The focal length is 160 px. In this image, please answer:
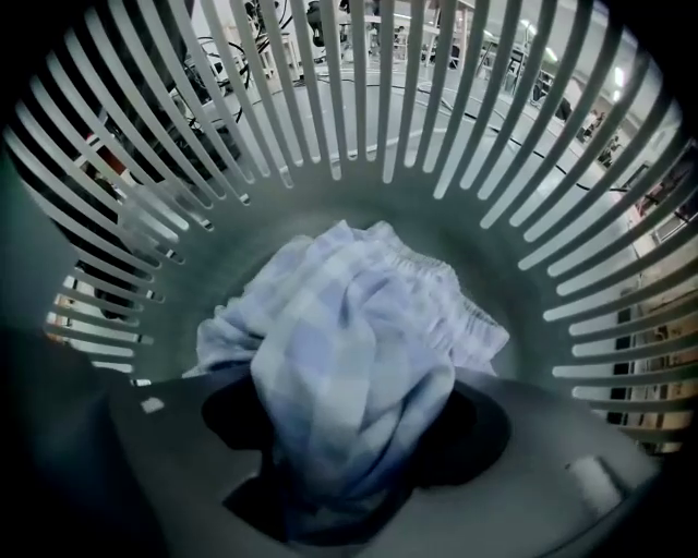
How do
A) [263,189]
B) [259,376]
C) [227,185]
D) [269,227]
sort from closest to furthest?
[259,376], [227,185], [263,189], [269,227]

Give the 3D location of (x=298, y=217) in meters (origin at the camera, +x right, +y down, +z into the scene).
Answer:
(-0.047, -0.060, 0.146)

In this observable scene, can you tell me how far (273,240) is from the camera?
0.148 metres

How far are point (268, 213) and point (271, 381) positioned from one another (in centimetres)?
13.2

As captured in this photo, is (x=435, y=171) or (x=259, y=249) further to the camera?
(x=259, y=249)

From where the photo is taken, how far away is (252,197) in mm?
115

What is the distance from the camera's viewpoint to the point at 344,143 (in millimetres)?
95

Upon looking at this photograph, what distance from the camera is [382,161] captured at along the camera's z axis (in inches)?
4.20

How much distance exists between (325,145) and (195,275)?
15.0 cm

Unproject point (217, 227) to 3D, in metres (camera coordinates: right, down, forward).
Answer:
(-0.109, -0.045, 0.113)

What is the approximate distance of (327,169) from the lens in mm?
115

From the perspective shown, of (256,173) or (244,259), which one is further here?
(244,259)

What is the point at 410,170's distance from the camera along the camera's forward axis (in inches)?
4.12

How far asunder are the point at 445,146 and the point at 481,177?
0.029m

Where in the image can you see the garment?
[349,348]

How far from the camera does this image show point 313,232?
14.9cm

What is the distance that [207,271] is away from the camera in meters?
0.125

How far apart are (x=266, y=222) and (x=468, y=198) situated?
165 mm

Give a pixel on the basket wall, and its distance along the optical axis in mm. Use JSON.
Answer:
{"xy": [360, 206], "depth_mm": 144}
